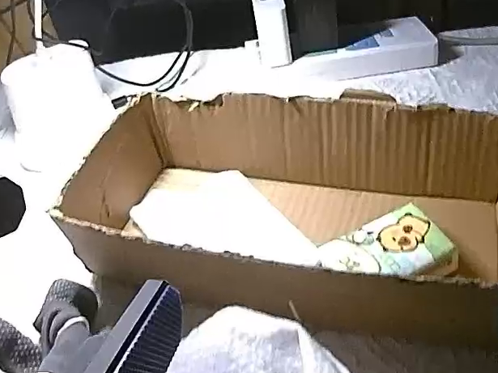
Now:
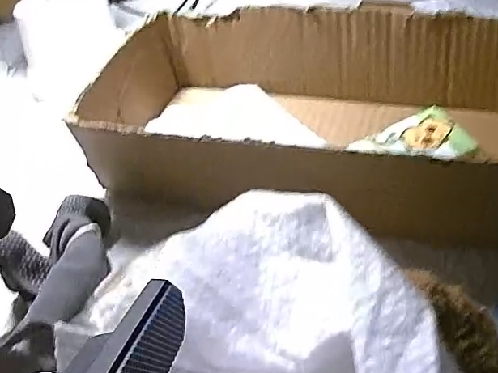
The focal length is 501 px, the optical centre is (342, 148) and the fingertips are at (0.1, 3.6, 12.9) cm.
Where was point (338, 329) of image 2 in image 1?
out of view
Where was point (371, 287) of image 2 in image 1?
out of view
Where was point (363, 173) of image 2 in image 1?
[338, 287]
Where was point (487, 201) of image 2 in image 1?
[459, 310]
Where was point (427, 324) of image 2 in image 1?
out of view
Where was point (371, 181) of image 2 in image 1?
[345, 294]
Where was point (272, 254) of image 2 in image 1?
out of view
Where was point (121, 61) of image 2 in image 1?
[105, 148]
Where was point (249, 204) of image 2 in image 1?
[227, 321]
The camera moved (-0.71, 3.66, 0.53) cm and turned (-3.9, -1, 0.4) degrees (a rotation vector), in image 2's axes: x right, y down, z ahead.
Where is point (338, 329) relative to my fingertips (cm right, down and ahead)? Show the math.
Match in image 1: out of view, so can't triangulate
Depth ≈ 14.6 cm
Right of the camera ≈ -0.1 cm
Down from the camera ≈ 5.5 cm
From the fingertips = (right, down, depth) - fingertips = (-0.1, 5.5, 14.6) - (0.1, 3.6, 12.9) = (-0.2, 1.9, 1.7) cm
Between the fingers? no
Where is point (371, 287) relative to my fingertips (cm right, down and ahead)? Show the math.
Match in image 1: out of view, so can't triangulate
Depth ≈ 14.5 cm
Right of the camera ≈ 0.9 cm
Down from the camera ≈ 4.2 cm
From the fingertips = (right, down, depth) - fingertips = (0.9, 4.2, 14.5) - (0.1, 3.6, 12.9) = (0.8, 0.6, 1.6) cm
Between the fingers? maybe
